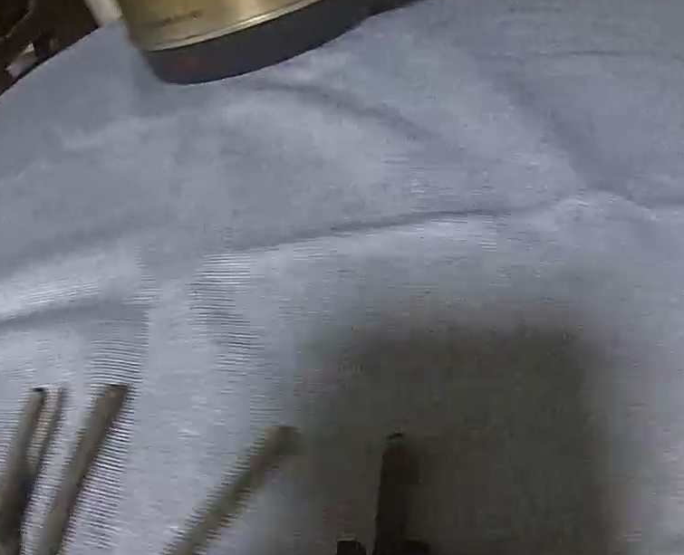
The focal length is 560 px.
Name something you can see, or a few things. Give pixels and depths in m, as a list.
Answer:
- single dark chopstick (391, 480): 0.131 m
- loose chopsticks (12, 527): 0.150 m
- cloth (637, 318): 0.142 m

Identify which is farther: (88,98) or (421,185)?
(88,98)

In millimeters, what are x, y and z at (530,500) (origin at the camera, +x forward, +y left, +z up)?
(119, -45, -52)

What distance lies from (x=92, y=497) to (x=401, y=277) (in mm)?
117

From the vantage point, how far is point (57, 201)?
0.864 feet

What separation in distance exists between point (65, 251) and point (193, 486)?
0.465ft

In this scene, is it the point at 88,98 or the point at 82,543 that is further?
the point at 88,98

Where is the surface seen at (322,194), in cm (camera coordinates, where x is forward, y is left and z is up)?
(20.5, 0.7, 3.1)

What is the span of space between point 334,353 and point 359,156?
9.0 centimetres

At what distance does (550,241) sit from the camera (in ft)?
0.55

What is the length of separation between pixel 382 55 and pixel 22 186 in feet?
0.70

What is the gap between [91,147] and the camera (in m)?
0.29

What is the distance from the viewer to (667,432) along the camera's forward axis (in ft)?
0.39

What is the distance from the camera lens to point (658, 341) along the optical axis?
136mm

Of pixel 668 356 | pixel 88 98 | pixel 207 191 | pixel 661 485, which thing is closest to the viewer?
pixel 661 485

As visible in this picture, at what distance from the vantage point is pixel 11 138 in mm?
353

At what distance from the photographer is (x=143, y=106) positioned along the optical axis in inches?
11.87

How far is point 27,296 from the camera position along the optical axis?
0.22 meters
